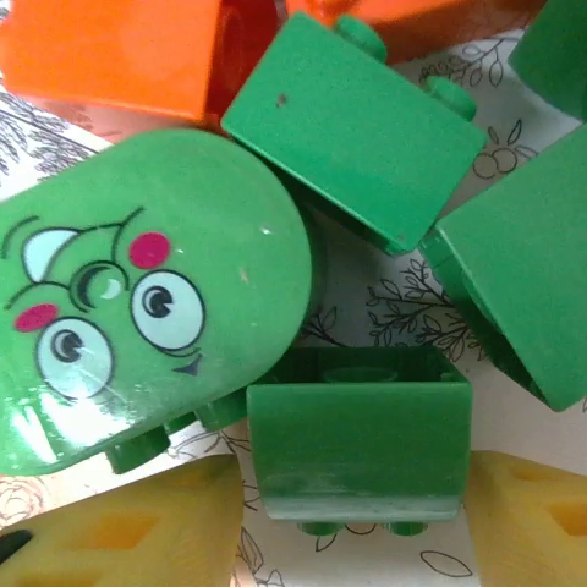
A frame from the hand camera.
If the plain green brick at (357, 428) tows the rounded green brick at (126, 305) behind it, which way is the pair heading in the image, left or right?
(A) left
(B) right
(B)
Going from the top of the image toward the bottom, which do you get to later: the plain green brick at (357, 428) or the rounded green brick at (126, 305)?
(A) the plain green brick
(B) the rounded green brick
(A)
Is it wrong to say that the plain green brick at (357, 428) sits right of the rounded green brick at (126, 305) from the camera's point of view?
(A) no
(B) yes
(A)
